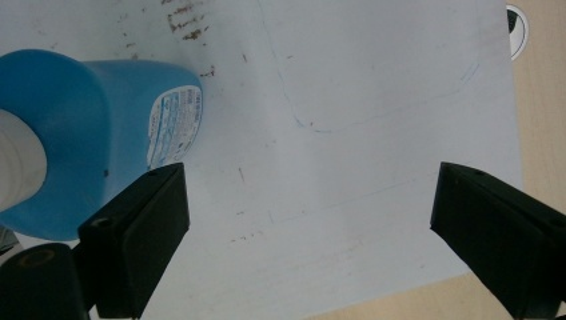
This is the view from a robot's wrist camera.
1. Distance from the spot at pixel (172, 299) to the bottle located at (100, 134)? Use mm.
256 mm
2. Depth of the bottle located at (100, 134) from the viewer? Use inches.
5 in
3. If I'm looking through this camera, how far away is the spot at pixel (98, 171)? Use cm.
12 cm
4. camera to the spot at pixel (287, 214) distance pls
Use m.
0.29 m
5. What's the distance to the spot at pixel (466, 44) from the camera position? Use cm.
26 cm
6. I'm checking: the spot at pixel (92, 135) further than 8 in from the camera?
No
